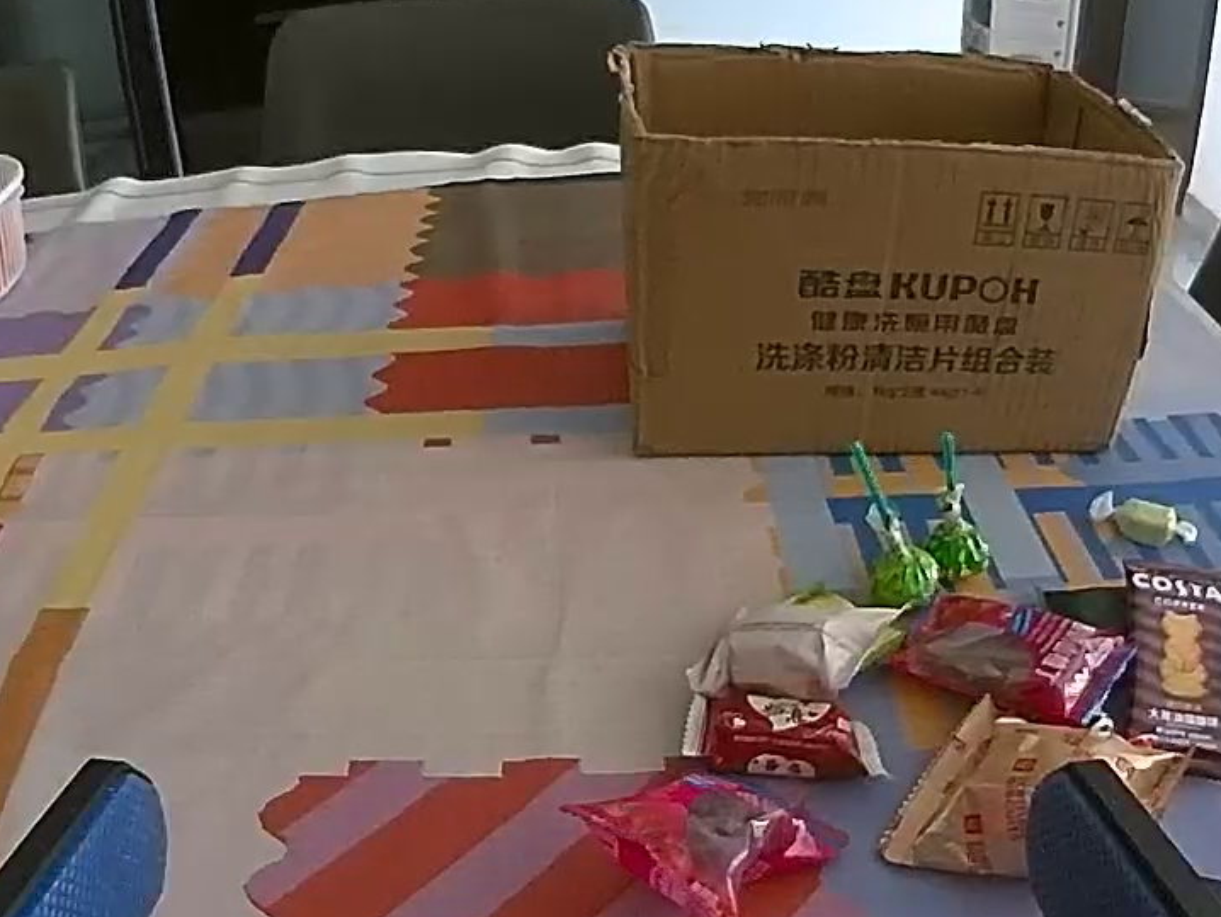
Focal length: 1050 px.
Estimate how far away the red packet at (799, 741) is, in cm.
33.3
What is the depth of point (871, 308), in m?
0.413
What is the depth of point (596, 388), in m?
0.516
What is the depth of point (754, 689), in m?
0.333
